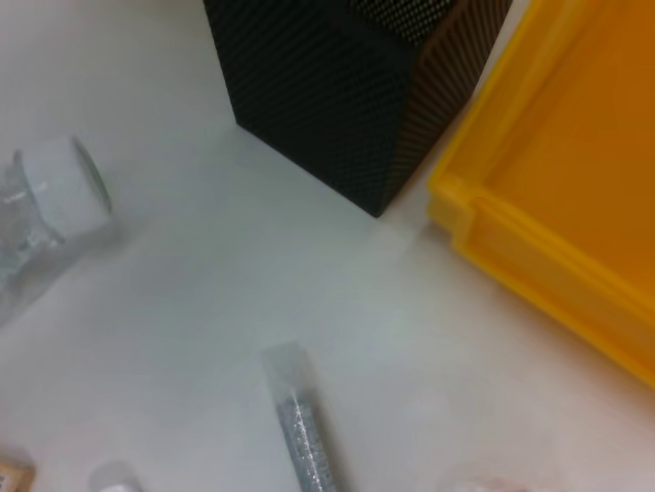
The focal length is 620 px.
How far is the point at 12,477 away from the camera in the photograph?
208 millimetres

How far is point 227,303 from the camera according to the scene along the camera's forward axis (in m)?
0.232

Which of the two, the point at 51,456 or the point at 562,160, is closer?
the point at 51,456

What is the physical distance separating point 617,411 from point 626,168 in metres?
0.093

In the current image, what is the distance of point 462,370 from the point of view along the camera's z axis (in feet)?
0.742

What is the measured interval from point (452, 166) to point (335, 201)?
71mm

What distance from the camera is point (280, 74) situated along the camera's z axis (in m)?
0.190

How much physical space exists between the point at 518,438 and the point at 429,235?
0.080 m

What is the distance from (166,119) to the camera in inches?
10.03

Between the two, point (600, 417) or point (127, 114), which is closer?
point (600, 417)

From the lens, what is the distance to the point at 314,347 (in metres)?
0.227

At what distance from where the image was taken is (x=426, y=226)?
0.243 m

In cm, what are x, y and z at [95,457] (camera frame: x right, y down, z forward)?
(-8.2, 7.2, 21.4)

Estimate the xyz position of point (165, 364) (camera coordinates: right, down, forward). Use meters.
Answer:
(-0.061, 0.042, 0.224)

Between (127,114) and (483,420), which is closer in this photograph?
(483,420)

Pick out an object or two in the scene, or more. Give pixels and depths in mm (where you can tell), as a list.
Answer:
- pen holder (348, 82): 169 mm
- glue stick (302, 429): 213 mm
- bottle cap (61, 185)

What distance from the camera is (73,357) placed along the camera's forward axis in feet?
0.736

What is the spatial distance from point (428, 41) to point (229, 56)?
81mm
